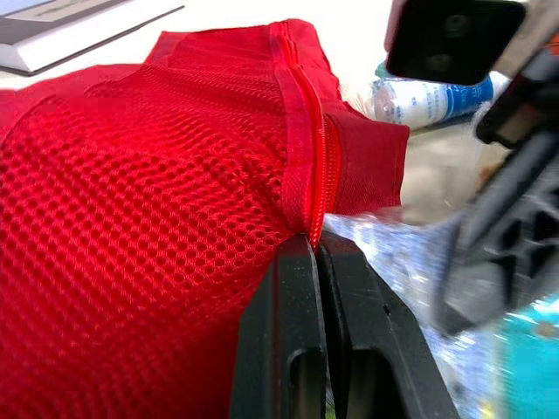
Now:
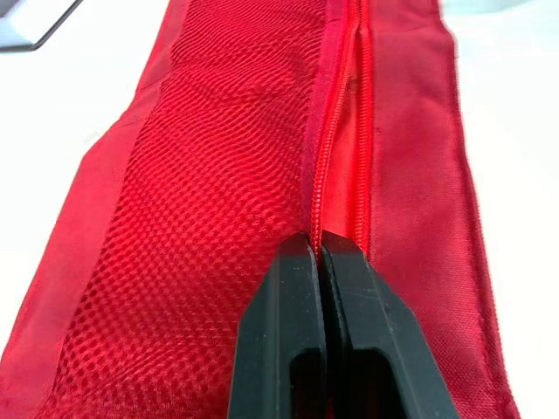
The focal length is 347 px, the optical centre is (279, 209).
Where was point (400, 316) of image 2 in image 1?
on the gripper
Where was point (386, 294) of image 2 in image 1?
on the gripper
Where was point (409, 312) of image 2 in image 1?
on the gripper
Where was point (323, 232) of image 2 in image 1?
on the gripper
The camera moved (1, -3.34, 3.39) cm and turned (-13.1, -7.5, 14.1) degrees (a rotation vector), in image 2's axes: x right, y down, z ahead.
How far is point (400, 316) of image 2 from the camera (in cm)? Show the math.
Match in image 1: it moves with the camera, so can't triangulate
Estimated depth ~ 6.2 cm
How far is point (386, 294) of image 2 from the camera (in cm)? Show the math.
Match in image 1: it moves with the camera, so can't triangulate
Estimated depth ~ 6.5 cm
